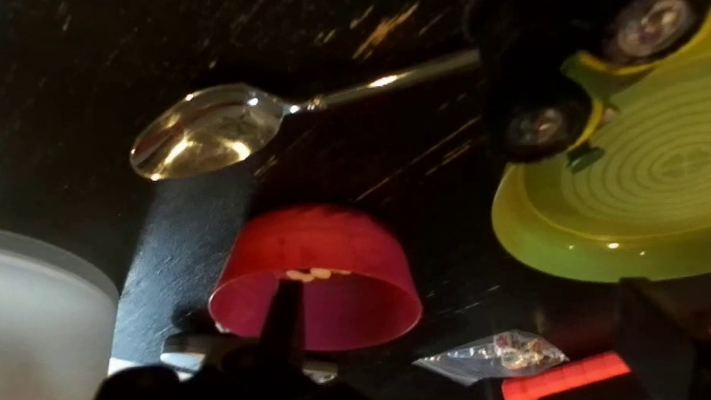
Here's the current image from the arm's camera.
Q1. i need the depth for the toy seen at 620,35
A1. about 0.142 metres

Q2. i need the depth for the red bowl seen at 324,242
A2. about 0.284 metres

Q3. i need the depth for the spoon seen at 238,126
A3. about 0.241 metres

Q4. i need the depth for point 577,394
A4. about 0.555 metres

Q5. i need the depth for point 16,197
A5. about 0.316 metres

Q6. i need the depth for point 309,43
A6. about 0.224 metres

